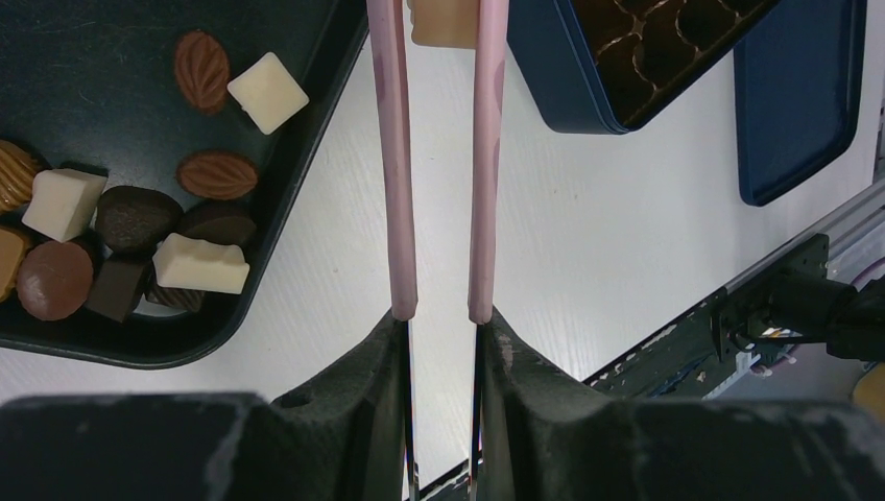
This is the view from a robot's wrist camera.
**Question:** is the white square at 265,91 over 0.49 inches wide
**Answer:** Yes.

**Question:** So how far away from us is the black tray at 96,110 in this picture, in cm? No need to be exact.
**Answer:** 19 centimetres.

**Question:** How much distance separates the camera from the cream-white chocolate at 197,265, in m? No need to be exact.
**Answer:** 0.20 metres.

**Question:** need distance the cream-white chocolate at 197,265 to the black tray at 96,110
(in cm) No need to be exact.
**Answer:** 8 centimetres.

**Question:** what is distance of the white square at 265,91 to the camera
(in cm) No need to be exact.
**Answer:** 21 centimetres.

